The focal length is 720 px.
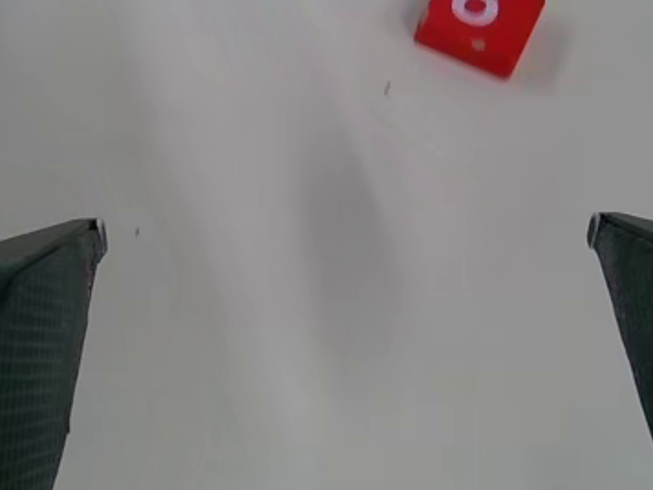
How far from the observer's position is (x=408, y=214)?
0.191 meters

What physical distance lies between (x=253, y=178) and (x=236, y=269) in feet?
0.088

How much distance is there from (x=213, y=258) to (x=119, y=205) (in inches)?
1.13

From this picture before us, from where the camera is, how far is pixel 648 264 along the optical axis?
0.090 meters

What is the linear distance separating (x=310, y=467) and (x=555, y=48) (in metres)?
0.147

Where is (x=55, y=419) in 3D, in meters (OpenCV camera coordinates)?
(-0.031, 0.020, 0.085)

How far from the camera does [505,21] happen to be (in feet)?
0.690

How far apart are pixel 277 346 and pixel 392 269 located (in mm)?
35

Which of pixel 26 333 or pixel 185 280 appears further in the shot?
pixel 185 280

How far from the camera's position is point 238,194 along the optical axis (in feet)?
0.622

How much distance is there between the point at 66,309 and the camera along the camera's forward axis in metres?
0.090

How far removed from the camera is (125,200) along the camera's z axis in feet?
0.610

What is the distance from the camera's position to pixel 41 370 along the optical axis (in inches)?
3.17

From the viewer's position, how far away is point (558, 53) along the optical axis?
222 mm

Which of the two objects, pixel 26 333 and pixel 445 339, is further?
pixel 445 339

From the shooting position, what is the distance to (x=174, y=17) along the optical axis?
0.215m

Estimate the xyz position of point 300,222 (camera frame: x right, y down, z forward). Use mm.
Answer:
(-7, -6, 187)

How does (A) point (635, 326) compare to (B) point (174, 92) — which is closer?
(A) point (635, 326)

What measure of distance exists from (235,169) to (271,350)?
2.01 inches

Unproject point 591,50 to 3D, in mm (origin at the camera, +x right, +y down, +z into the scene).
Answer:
(83, -61, 224)

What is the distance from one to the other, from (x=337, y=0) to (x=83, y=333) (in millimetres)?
157
